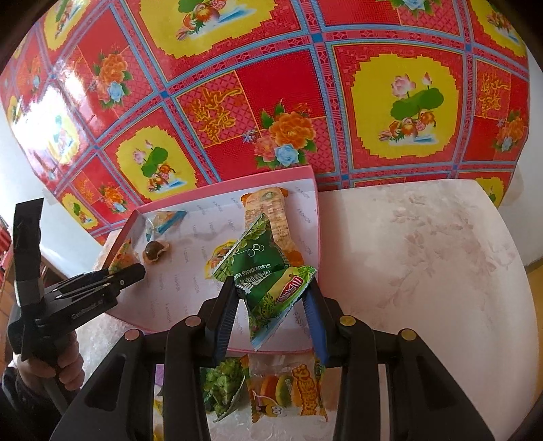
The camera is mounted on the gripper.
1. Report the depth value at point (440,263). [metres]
0.124
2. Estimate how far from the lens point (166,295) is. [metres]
0.193
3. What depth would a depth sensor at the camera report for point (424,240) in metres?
0.143
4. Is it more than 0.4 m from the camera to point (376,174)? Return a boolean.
False
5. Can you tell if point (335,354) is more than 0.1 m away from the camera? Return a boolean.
False
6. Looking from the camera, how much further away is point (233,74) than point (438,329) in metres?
0.045
